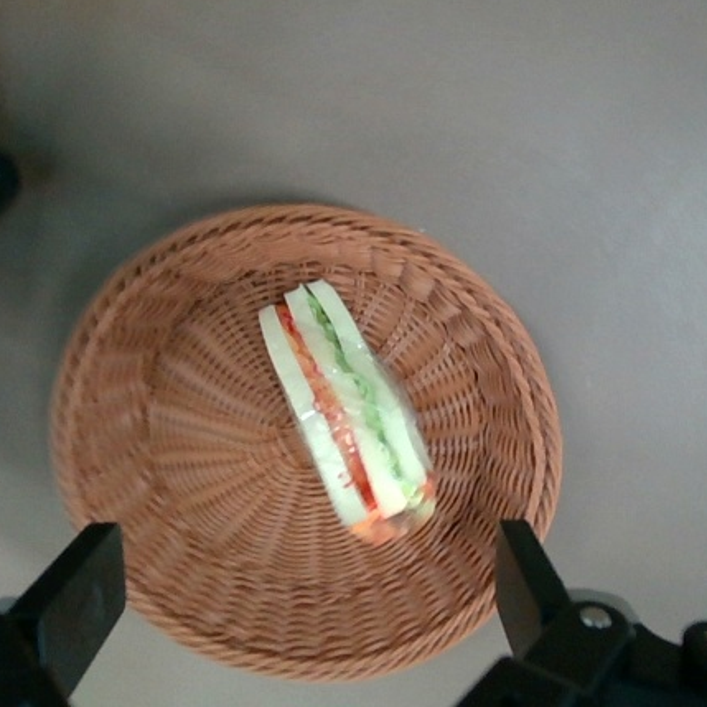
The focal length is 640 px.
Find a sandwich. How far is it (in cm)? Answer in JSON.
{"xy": [348, 409], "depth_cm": 32.1}
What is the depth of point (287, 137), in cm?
38.0
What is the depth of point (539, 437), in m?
0.353
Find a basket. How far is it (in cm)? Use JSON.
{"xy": [175, 577], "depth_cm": 40.9}
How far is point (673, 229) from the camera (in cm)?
38.3
